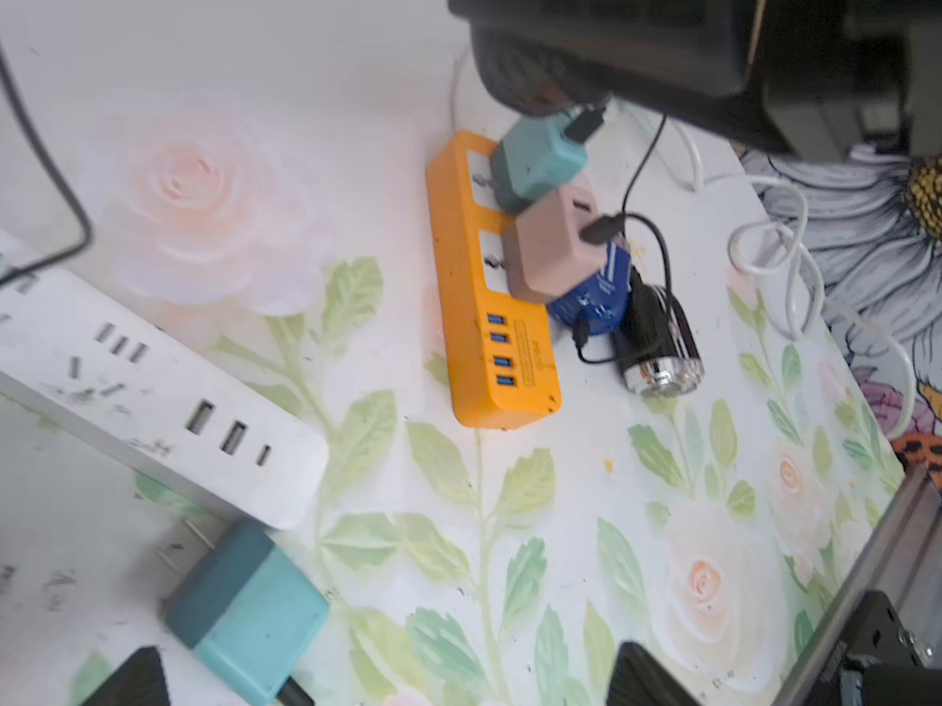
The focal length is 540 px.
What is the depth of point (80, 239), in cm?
22.5
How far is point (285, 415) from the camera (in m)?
0.218
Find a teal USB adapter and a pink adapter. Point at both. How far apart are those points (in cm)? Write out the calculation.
Teal USB adapter: at (252, 615), depth ≈ 18.7 cm
Pink adapter: at (555, 259), depth ≈ 26.8 cm
Difference in the image plane ≈ 18.5 cm
Depth difference = 26.8 - 18.7 = 8.1 cm
Total distance = √(difference in the image plane² + depth difference²) = √(18.5² + 8.1²) = 20.2 cm
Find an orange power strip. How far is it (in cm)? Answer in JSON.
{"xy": [491, 327], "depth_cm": 28.0}
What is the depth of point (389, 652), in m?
0.233
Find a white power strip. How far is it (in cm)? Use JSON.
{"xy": [108, 375], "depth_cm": 19.0}
